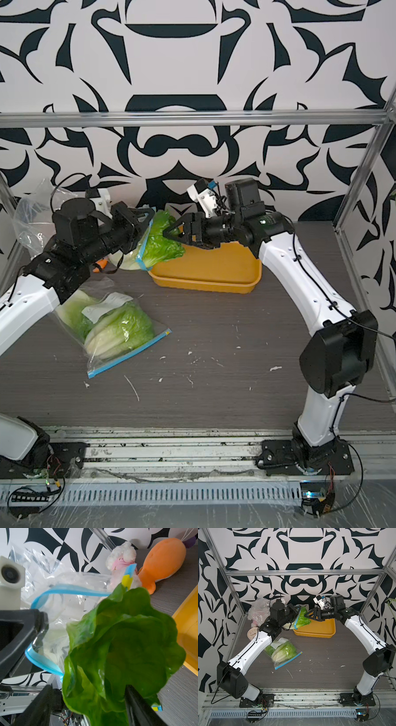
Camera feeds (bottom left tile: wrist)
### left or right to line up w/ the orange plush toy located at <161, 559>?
right

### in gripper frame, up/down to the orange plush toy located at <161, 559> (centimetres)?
up 9.9

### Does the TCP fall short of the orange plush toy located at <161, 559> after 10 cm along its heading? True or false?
true

